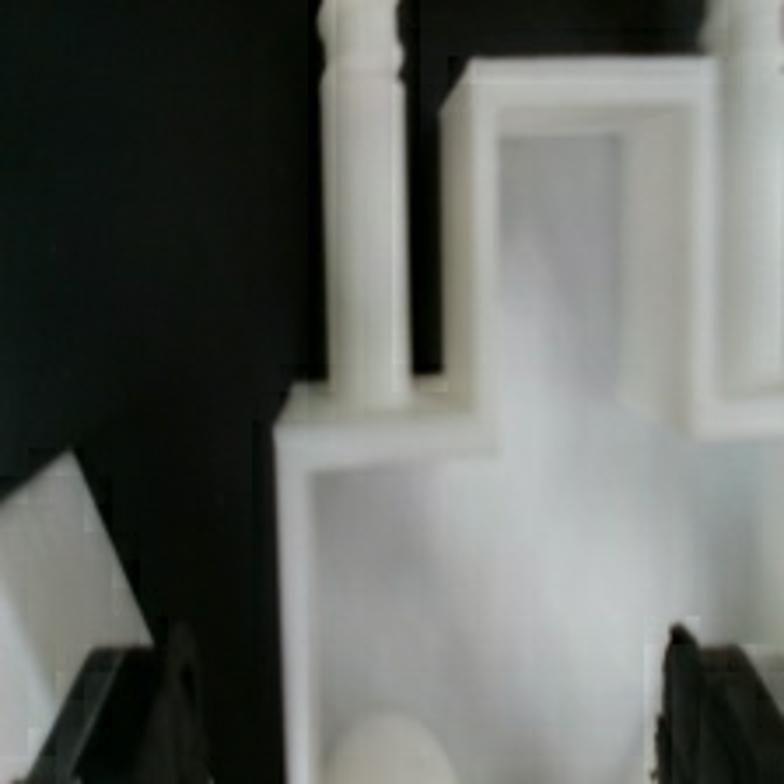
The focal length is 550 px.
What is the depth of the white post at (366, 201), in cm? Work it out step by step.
True size ≈ 1.4 cm
Edge pixels: (323, 203), (404, 201)
Size in pixels = √((404 − 323)² + (203 − 201)²) = 81 px
Depth = focal length × true size ÷ size in pixels = 550 × 1.4 ÷ 81 = 9.5 cm
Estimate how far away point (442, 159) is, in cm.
10.9
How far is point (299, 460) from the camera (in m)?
0.085
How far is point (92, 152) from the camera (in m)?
0.106
